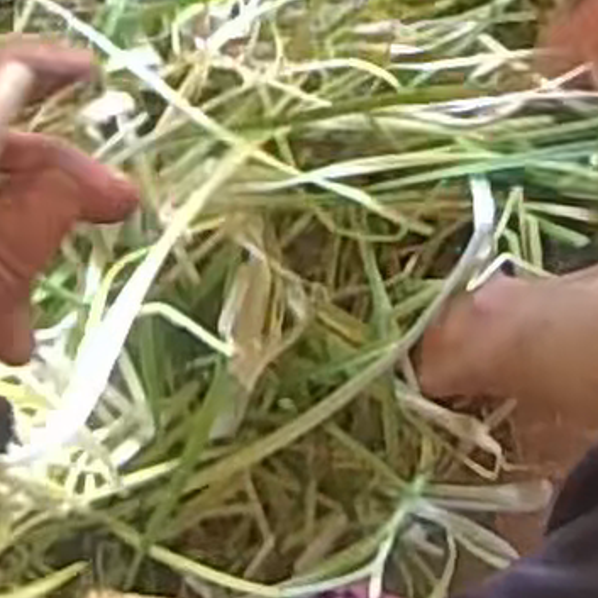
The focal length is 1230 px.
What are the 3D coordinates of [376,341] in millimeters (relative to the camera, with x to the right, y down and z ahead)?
(44, 24, 704)

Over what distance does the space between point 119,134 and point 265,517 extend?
256 mm

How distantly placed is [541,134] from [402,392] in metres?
0.172

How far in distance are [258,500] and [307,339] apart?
121 mm

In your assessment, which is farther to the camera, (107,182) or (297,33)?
(297,33)

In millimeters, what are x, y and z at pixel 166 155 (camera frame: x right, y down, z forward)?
(-73, -79, 677)

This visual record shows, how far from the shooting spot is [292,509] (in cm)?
76.6

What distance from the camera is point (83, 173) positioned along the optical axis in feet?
0.918

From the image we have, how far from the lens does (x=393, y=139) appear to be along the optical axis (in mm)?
696

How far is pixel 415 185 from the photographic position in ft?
2.320

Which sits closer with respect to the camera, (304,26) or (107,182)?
(107,182)

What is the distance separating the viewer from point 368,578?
647 millimetres

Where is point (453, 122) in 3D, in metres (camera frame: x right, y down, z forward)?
(0.087, -0.099, 0.702)

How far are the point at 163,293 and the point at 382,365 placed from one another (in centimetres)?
12.9

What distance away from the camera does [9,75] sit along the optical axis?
25.2 cm

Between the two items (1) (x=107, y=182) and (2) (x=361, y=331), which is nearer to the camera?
(1) (x=107, y=182)

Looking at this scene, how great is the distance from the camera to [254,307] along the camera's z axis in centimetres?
68.7

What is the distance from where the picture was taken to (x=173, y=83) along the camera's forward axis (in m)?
0.672

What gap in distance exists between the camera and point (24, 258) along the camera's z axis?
0.273 m

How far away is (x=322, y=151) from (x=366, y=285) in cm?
8.0

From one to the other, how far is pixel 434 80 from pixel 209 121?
5.13 inches
